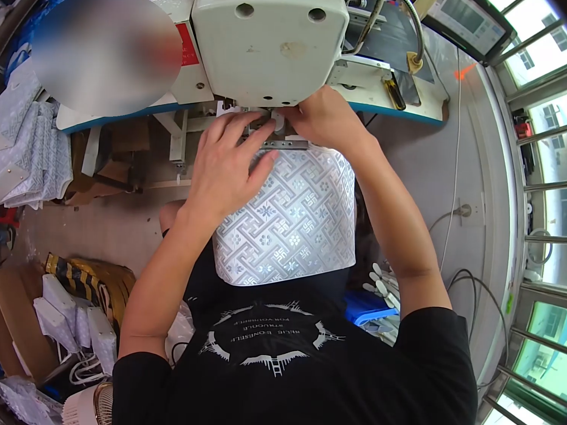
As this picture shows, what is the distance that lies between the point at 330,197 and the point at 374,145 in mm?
123

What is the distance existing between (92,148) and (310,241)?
77.5 cm

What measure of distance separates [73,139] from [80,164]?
0.302 ft

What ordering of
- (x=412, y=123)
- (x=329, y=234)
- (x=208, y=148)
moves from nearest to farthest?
(x=208, y=148) → (x=329, y=234) → (x=412, y=123)

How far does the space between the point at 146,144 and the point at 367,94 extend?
3.059 feet

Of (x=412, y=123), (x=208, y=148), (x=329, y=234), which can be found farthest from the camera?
(x=412, y=123)

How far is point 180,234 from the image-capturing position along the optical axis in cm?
28.7

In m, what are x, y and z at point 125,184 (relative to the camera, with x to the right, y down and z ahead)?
(-0.776, -0.149, 0.962)

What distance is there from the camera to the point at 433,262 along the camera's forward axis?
306 mm

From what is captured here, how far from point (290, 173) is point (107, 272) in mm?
1075

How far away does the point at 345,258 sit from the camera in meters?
0.441

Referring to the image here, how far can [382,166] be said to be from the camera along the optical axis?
0.286 metres

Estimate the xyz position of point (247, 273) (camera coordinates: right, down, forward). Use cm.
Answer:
(-5.2, 8.9, 33.0)

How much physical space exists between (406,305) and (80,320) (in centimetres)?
132.5

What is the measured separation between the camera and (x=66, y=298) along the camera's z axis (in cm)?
69.5

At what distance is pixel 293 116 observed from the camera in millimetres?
315

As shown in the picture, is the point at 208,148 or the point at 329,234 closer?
the point at 208,148

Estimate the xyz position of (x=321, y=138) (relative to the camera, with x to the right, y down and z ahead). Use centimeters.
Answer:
(4.8, -9.3, 28.3)

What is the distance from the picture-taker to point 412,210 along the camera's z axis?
0.968 feet

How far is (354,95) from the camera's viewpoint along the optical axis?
50.8cm

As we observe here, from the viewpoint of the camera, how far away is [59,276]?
73.5 centimetres

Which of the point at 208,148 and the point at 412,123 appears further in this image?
the point at 412,123
